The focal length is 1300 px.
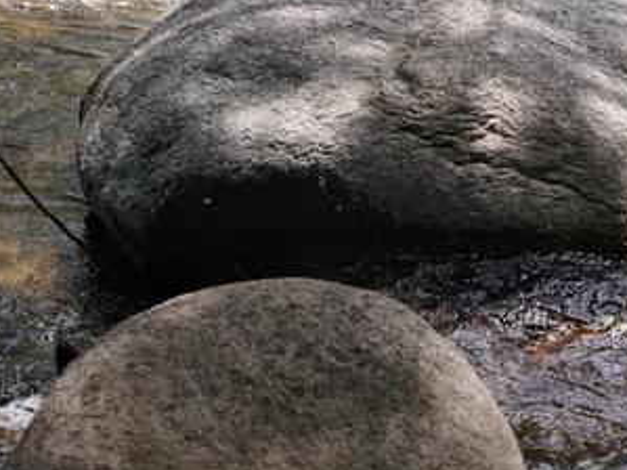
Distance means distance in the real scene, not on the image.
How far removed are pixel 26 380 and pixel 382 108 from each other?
145 cm

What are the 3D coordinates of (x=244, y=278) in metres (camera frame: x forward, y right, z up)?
(4.32, -0.22, -0.14)

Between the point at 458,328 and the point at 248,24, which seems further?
the point at 248,24

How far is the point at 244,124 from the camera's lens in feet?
14.2

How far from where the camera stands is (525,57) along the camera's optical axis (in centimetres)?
461

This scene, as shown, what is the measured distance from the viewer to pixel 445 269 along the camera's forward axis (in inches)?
169

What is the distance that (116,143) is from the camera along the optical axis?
14.9 ft

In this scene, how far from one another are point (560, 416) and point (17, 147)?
305cm

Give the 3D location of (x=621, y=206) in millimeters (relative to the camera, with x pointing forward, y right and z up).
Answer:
(4344, 1040, 98)

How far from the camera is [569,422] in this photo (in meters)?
3.52

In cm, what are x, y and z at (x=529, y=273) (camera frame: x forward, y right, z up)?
(427, 71, -13)

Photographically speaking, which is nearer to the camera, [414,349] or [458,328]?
[414,349]

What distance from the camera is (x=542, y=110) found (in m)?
4.44

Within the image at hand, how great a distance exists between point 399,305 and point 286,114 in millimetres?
1381

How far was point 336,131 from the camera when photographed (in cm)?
430

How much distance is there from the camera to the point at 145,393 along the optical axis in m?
2.79

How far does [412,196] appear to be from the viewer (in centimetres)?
425

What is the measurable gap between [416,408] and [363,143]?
61.3 inches

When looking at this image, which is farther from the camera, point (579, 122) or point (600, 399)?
point (579, 122)

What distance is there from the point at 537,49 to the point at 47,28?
360 centimetres

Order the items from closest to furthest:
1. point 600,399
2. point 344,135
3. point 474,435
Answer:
point 474,435, point 600,399, point 344,135

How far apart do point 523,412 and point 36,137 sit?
302 cm

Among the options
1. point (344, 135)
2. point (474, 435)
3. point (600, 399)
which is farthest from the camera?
point (344, 135)
